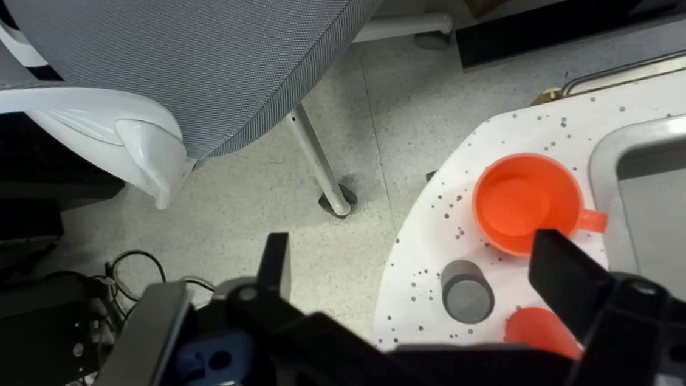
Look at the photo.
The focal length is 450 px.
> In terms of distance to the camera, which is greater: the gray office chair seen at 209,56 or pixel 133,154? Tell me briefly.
I think the gray office chair seen at 209,56.
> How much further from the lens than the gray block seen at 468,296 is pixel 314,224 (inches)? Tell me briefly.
The gap is 25.9 inches.
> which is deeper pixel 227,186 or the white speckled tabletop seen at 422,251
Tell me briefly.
Pixel 227,186 is farther.
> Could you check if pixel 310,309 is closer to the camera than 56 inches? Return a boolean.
True
